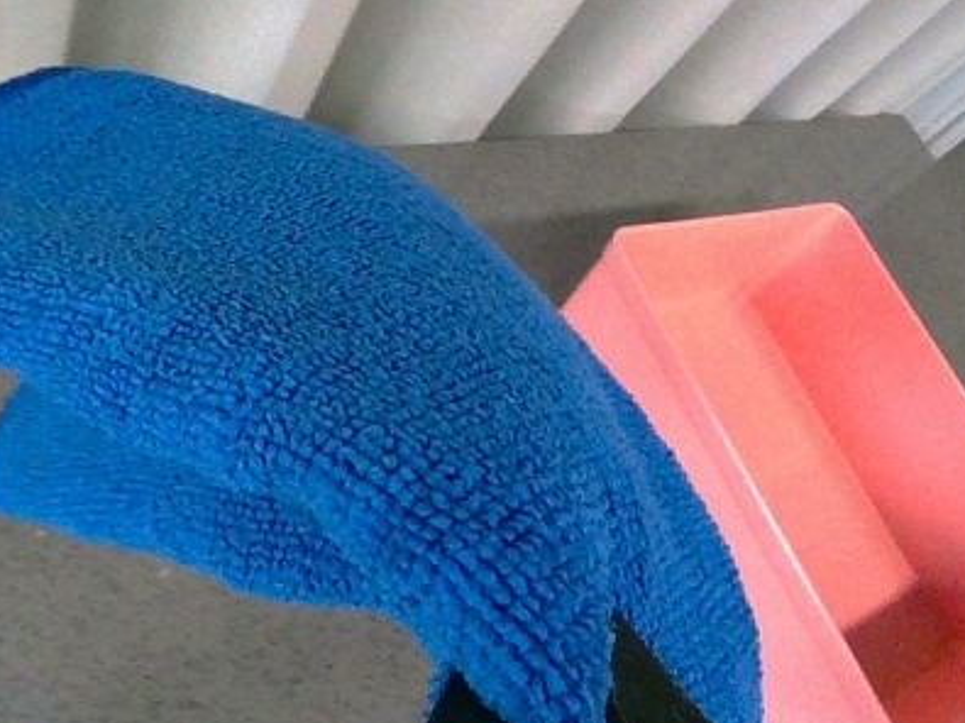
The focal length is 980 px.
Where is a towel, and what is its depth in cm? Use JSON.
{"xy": [301, 382], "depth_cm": 10.2}
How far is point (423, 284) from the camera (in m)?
0.123
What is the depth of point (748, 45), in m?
0.737
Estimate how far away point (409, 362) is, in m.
0.107
